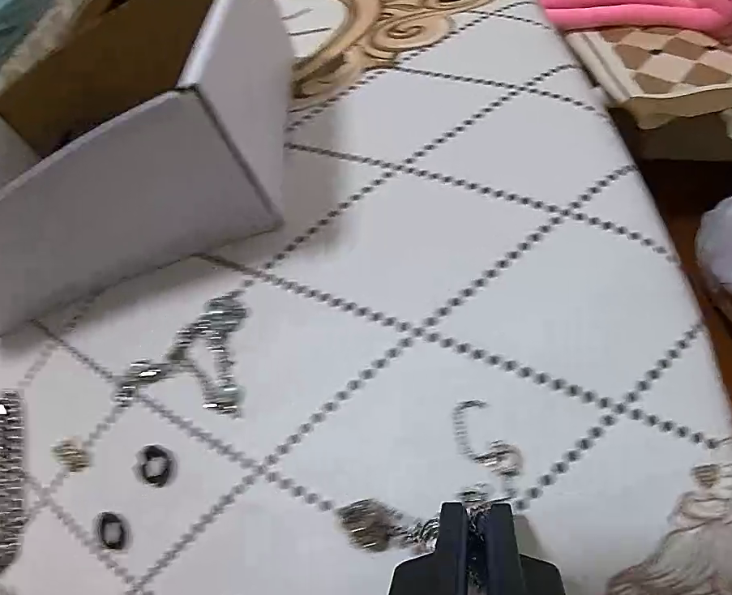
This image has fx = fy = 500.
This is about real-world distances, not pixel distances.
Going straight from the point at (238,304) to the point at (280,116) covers 8.3 centimeters.
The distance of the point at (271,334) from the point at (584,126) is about 13.7 centimeters.
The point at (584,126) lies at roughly 17.2 centimeters from the camera.
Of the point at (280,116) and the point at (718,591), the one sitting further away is the point at (280,116).
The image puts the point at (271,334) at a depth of 16.2 centimeters.
